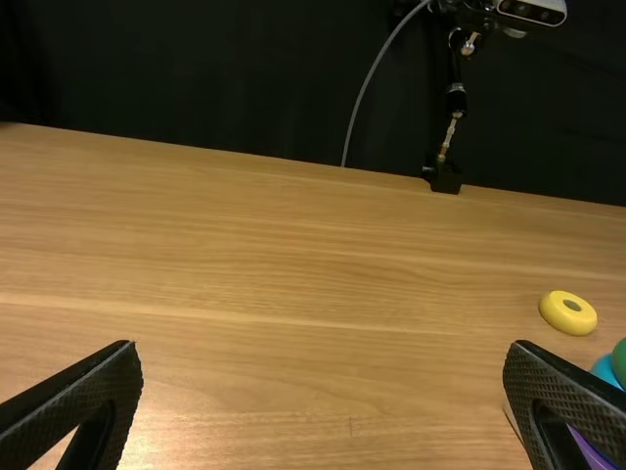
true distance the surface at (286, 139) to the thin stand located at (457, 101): 290mm.
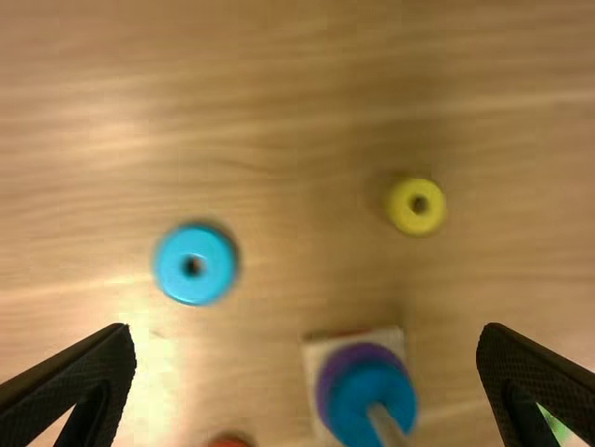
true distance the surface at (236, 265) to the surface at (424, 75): 234mm.
